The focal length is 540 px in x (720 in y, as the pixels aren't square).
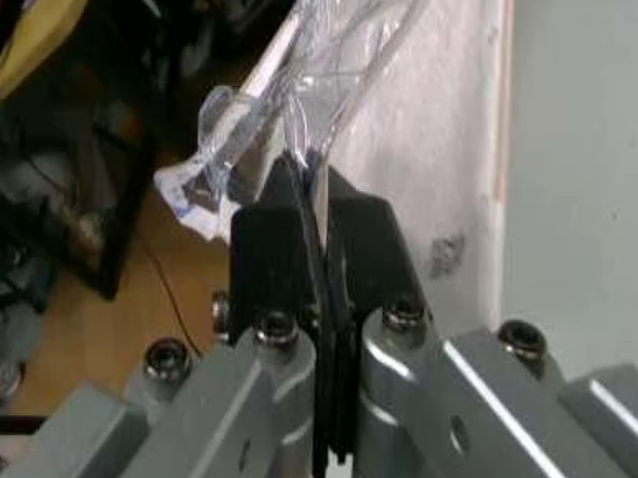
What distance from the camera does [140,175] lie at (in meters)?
2.128

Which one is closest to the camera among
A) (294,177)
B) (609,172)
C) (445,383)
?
(445,383)

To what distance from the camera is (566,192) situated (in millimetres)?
170

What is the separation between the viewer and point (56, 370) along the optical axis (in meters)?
2.000

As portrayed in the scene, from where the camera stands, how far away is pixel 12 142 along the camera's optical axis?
170.4cm

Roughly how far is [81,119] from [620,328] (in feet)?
6.339

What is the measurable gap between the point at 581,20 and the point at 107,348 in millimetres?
1856

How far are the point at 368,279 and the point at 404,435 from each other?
2.2 centimetres

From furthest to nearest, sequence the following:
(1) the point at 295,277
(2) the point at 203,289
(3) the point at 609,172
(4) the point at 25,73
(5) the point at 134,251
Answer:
(5) the point at 134,251 → (2) the point at 203,289 → (4) the point at 25,73 → (3) the point at 609,172 → (1) the point at 295,277

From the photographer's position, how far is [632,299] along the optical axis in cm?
14.9

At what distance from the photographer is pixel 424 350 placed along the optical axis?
9.3 cm

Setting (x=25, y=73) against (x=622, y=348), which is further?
(x=25, y=73)

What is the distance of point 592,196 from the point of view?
165 millimetres

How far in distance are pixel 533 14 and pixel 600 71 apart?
0.115ft

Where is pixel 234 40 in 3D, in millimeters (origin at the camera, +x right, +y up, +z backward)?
(-293, 521, -1799)

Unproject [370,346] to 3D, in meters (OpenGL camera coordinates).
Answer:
(0.008, -0.013, -0.092)

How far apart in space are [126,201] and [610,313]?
208.3 centimetres

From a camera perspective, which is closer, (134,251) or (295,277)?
(295,277)

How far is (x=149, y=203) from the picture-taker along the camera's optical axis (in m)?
2.063

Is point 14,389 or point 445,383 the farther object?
point 14,389

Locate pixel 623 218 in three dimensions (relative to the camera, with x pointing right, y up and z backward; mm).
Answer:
(82, 5, -157)

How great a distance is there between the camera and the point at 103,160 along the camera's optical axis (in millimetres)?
1897
